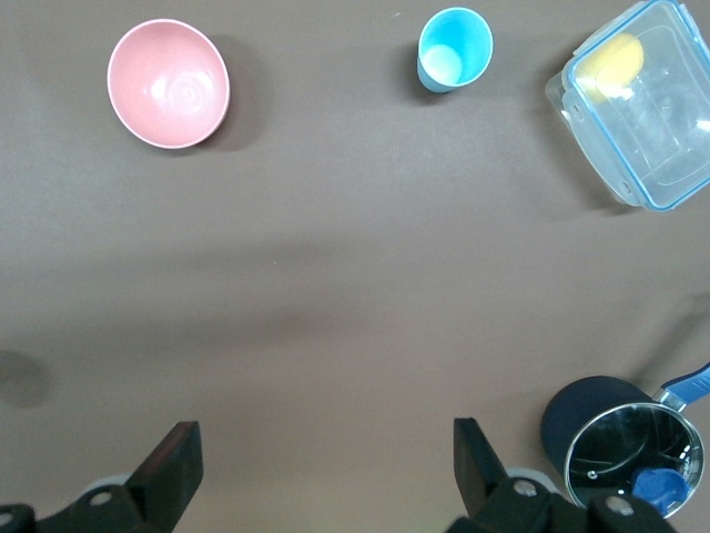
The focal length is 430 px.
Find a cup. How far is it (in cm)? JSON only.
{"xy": [457, 38], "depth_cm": 48.8}
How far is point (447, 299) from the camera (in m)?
0.569
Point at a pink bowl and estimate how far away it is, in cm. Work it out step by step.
Pixel: (169, 80)
Endpoints: (126, 126), (210, 42)
Size in the image = sqrt((210 - 126)^2 + (126 - 42)^2) = 119 px
True size: about 13.3 cm
Depth = focal length * true size / size in the image = 430 * 13.3 / 119 = 48.1 cm
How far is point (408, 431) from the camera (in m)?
0.603
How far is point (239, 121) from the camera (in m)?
0.527
